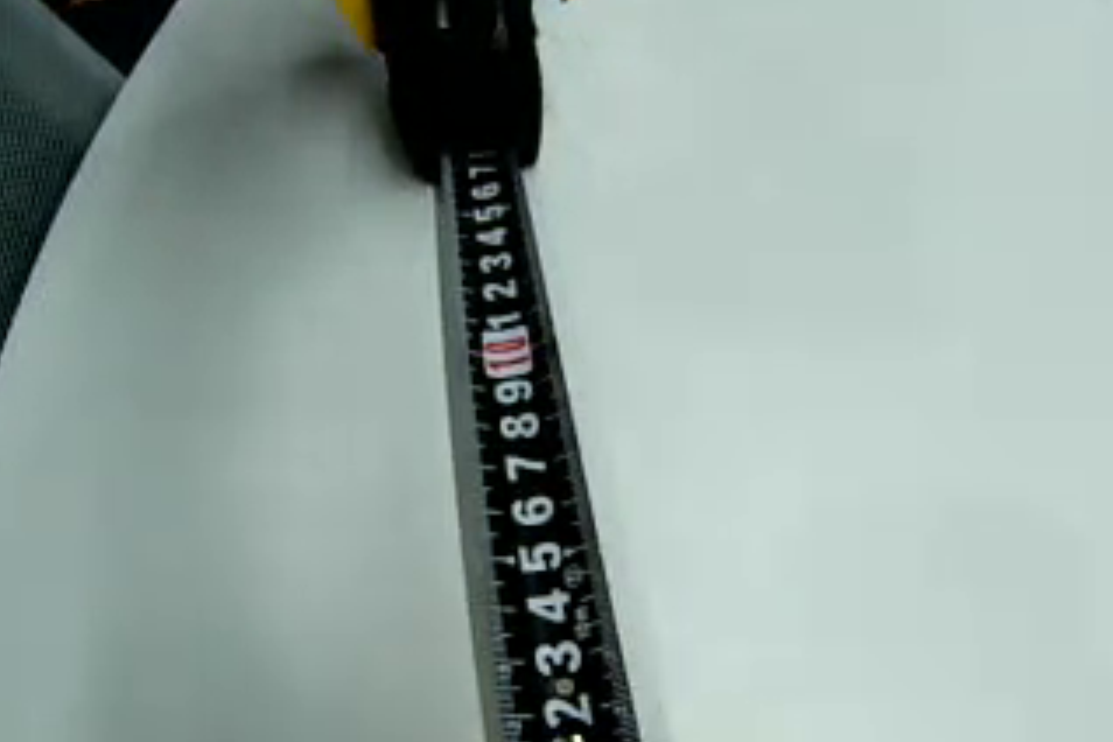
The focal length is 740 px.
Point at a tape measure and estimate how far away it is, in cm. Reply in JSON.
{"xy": [554, 677], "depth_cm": 12.7}
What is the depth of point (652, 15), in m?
0.255
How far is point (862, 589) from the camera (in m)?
0.139
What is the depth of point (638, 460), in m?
0.158
